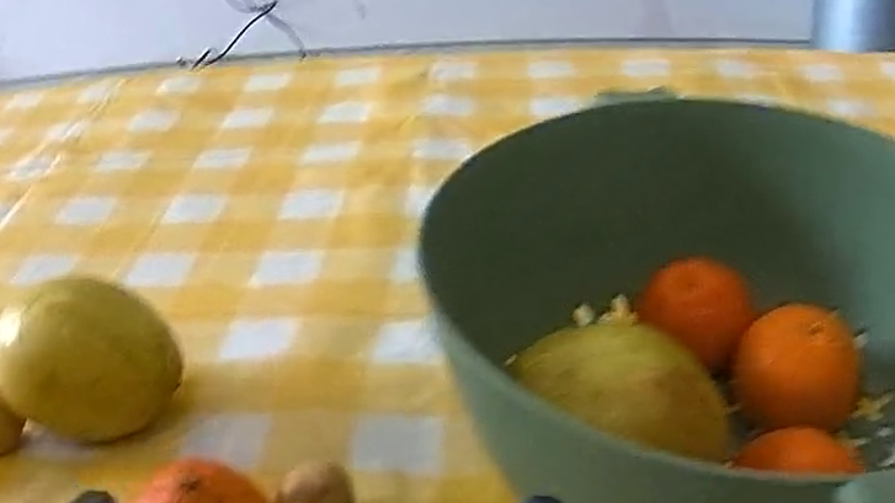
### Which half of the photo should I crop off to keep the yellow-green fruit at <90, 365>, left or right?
Right

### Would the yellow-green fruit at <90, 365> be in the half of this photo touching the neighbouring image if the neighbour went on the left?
Yes

